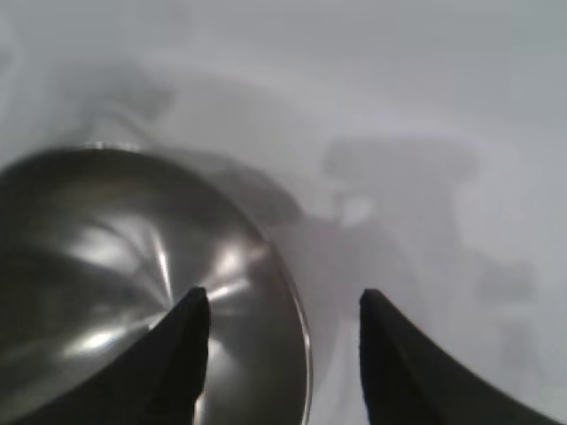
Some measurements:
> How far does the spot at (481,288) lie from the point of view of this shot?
Close to 11.4 inches.
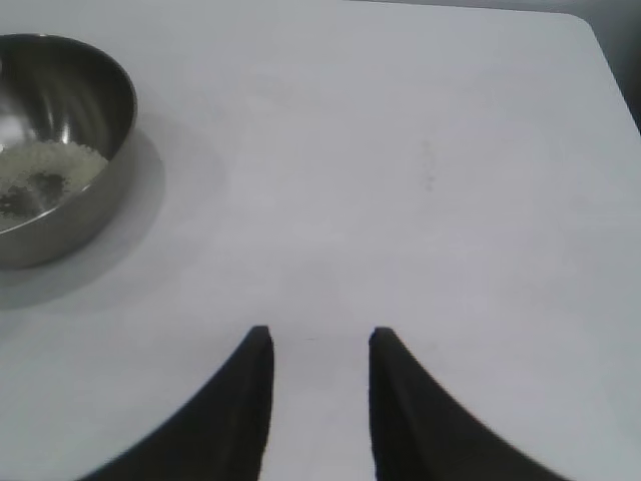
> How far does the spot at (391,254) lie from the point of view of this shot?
Close to 15.6 inches.
